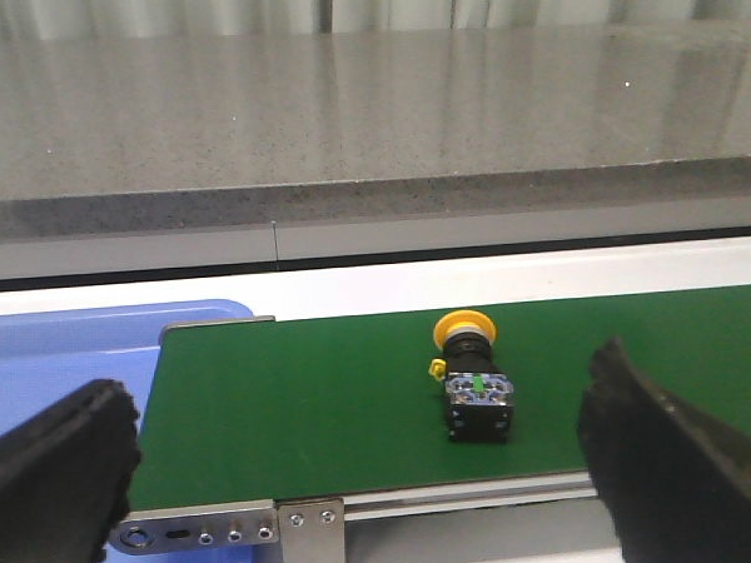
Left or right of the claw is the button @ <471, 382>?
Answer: Right.
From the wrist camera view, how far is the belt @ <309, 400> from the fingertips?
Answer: 257 millimeters.
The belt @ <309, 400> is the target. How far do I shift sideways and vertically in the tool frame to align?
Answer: Left 26 millimeters, down 128 millimeters.
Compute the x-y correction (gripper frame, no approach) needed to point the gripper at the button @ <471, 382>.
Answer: Right 65 millimeters, down 101 millimeters.
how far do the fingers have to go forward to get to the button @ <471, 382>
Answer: 197 millimeters.
